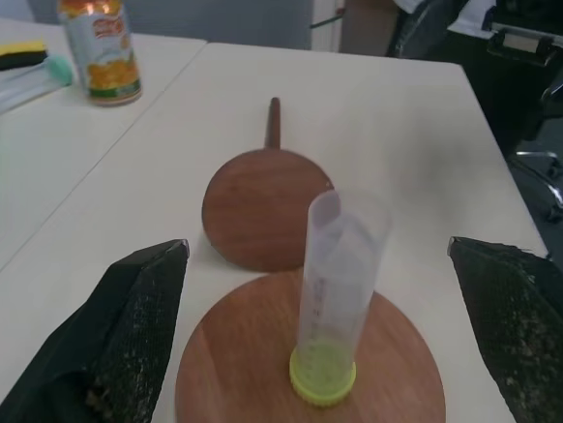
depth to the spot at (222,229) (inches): 10
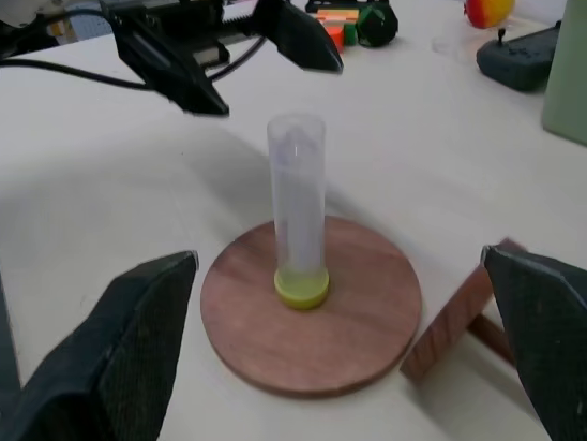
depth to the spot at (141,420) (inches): 3
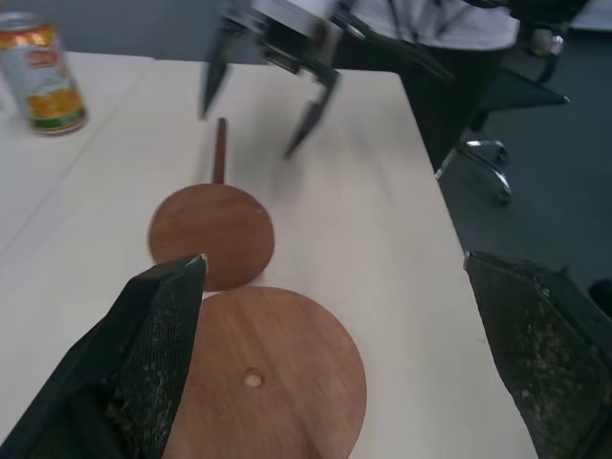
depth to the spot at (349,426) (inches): 8
